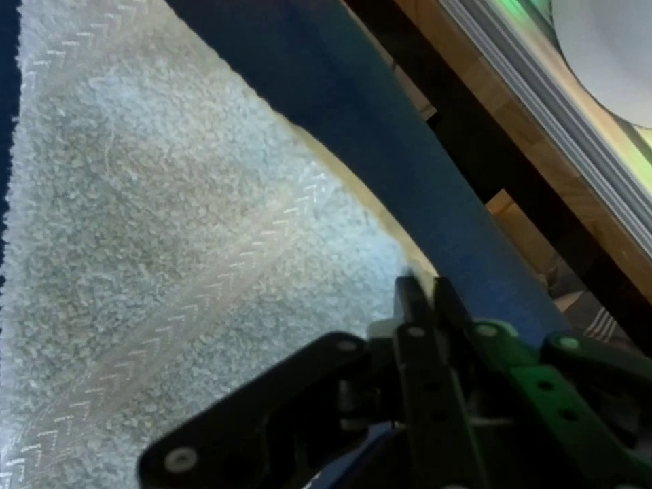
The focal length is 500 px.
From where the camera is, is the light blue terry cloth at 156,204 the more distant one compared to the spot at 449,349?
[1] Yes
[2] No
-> 1
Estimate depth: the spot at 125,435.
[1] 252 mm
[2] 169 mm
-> 2
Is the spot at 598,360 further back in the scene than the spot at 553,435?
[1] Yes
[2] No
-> 1
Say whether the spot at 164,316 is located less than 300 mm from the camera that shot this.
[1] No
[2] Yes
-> 2
